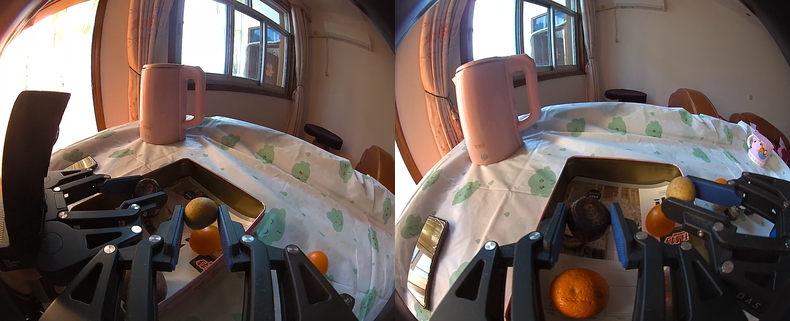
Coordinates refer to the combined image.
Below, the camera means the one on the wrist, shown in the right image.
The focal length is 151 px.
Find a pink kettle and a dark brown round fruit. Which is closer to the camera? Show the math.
Pink kettle: pixel (493, 108), depth ≈ 22.7 cm
Dark brown round fruit: pixel (588, 219), depth ≈ 10.8 cm
Comparison: 10.8 < 22.7
Closer to the camera: dark brown round fruit
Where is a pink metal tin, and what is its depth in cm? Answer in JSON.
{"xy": [617, 165], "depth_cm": 19.3}
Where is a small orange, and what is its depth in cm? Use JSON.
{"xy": [659, 221], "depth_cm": 13.1}
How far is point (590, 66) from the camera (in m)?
1.842
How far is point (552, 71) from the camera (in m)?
1.414
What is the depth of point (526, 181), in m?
0.222
